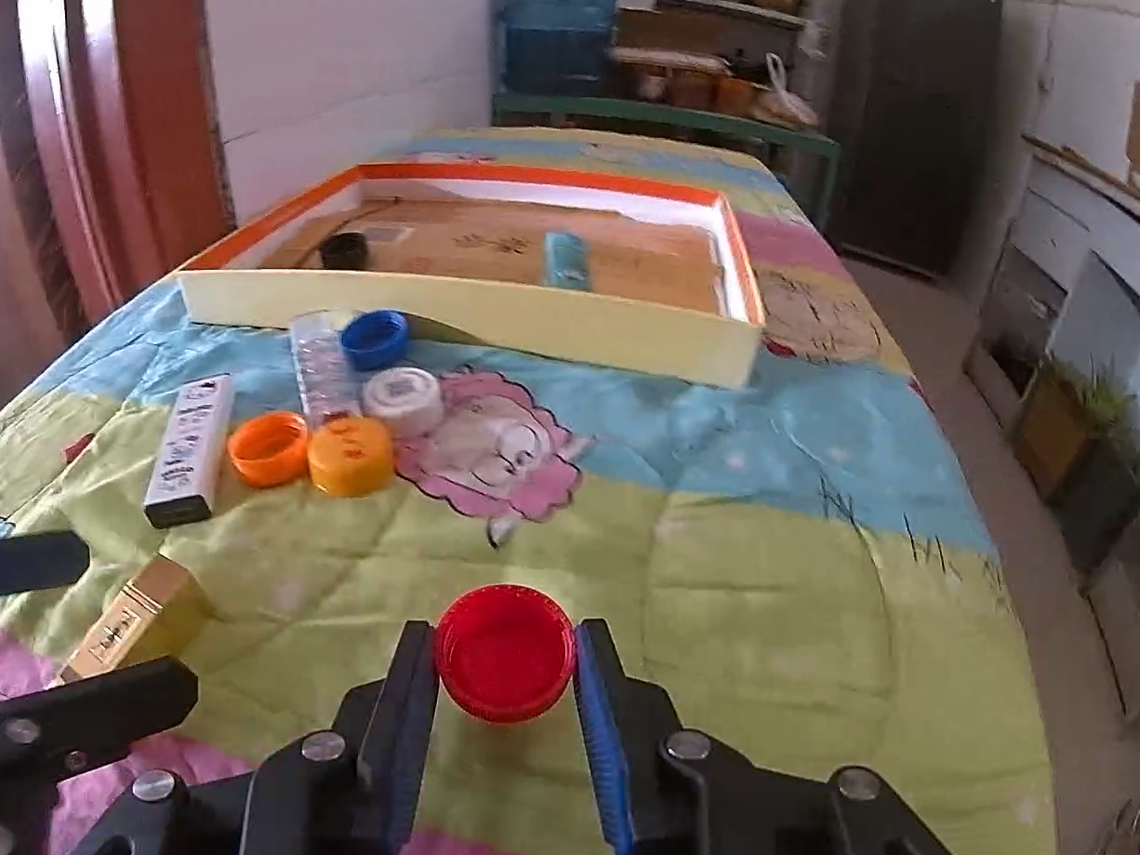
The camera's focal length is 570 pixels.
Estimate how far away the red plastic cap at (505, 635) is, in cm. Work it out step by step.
Real size: about 3.1 cm
Endpoints: (505, 584), (505, 722)
Size in the image = 722 - 584 = 138 px
Depth = focal length * real size / size in the image = 570 * 3.1 / 138 = 12.8 cm
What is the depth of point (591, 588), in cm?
16.1
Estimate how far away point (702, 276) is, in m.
0.312
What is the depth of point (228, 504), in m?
0.184
